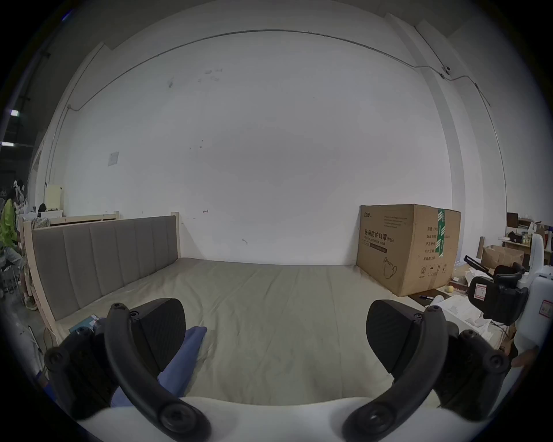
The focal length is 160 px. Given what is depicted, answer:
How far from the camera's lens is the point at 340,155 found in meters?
1.214

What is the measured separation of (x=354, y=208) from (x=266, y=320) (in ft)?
3.560

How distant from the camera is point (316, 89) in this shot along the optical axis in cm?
116.5

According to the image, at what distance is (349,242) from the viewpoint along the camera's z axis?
1.262 m

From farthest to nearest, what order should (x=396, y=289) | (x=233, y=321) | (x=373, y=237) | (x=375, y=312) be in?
(x=373, y=237) → (x=396, y=289) → (x=233, y=321) → (x=375, y=312)

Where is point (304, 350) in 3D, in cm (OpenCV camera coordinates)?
(8.3, 39.5, 39.6)

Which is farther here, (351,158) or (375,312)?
(351,158)

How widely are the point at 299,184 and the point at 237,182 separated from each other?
0.482m

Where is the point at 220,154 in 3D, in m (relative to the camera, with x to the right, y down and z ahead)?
(-0.463, -0.549, 1.219)

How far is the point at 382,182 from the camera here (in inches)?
47.96

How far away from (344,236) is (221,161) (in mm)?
1168

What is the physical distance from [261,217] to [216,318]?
2.744 ft

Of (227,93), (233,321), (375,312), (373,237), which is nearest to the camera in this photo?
(375,312)

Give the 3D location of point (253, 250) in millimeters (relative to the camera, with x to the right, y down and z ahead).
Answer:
(-185, 225, 1269)

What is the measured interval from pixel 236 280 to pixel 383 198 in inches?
52.43

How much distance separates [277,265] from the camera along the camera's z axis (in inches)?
47.76

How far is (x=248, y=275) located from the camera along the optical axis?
0.998 meters

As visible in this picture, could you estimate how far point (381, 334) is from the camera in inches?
2.37

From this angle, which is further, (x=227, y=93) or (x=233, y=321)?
(x=227, y=93)

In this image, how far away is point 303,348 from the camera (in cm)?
40.4

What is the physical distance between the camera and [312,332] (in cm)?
48.1

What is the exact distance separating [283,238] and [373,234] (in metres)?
0.670

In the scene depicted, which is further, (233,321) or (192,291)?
(192,291)
